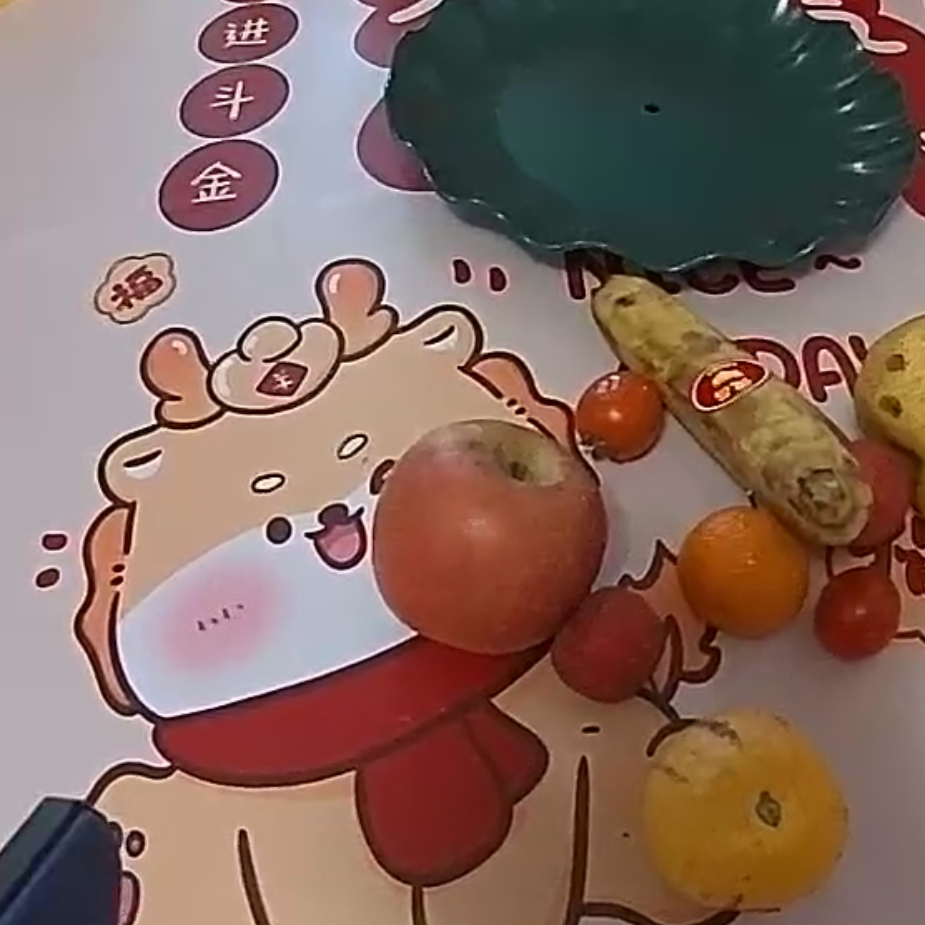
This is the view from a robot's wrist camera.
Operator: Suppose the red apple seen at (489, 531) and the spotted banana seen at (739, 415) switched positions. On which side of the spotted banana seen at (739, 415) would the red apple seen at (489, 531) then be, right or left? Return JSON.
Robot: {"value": "right"}
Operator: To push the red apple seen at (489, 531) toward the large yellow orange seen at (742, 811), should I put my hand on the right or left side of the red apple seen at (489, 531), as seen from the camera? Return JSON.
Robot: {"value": "left"}
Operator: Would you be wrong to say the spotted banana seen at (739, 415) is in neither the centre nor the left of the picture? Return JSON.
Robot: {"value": "no"}
